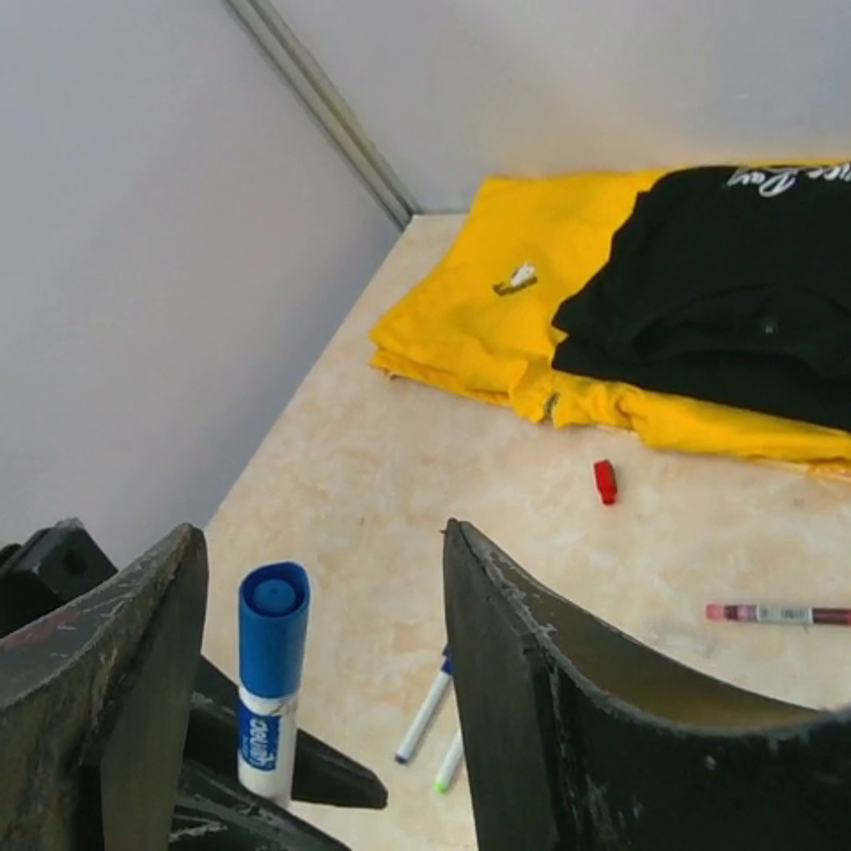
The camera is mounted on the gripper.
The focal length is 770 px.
Relative to the gripper, how far over to the left or right is the small blue cap at (275, 585)? (in inches)
Answer:
Left 0.4 inches.
Camera distance of the small blue cap at (275, 585)?
[1] 6.4 inches
[2] 10.8 inches
Answer:
1
